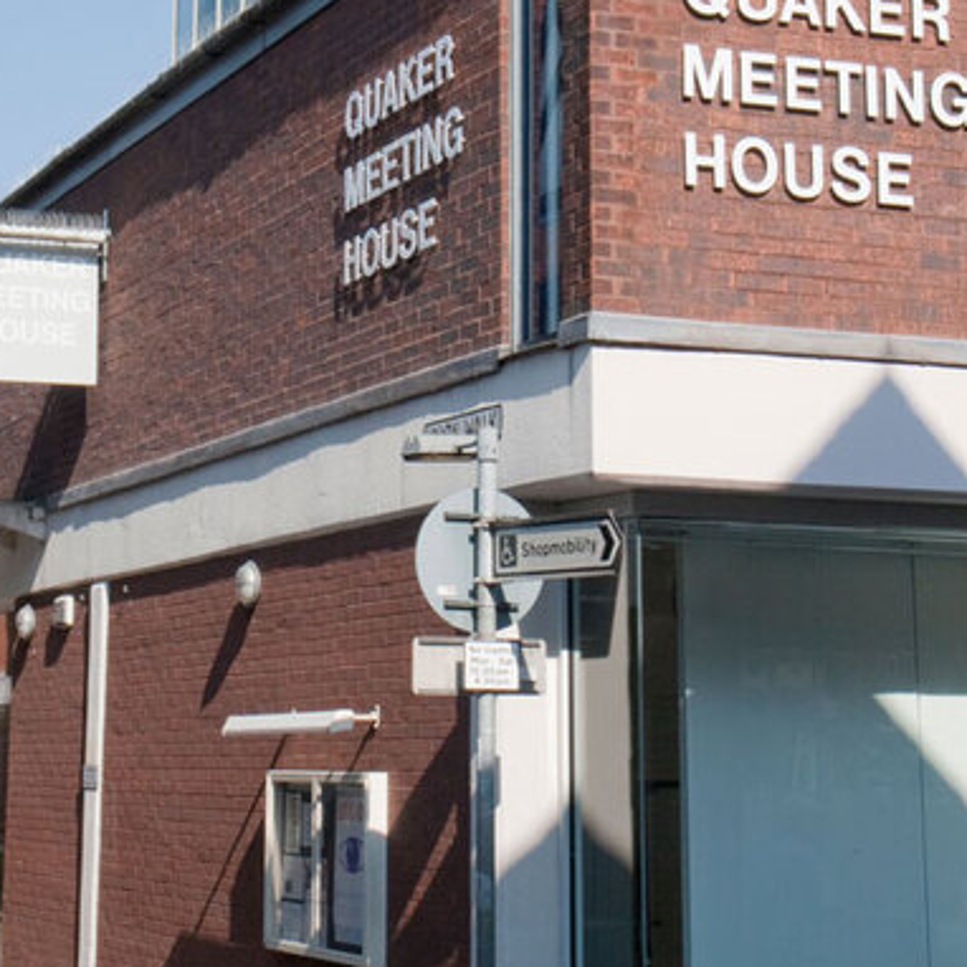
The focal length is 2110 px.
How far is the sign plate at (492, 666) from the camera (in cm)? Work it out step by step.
Opposite edges: (463, 667), (520, 667)
Physical span ~ 24.7 cm
Span in the image = 520 - 463 = 57 px
Depth = focal length * physical span / span in the image = 2110 * 24.7 / 57 = 914.3 cm
